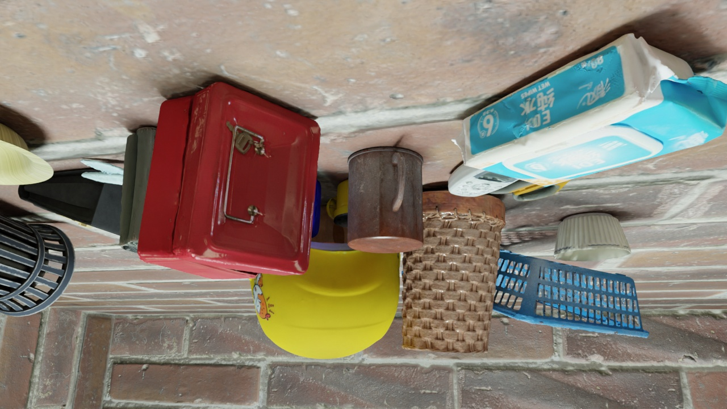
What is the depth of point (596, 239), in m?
0.820
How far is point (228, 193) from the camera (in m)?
0.424
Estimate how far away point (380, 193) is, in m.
0.543
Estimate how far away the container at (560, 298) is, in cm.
89.9
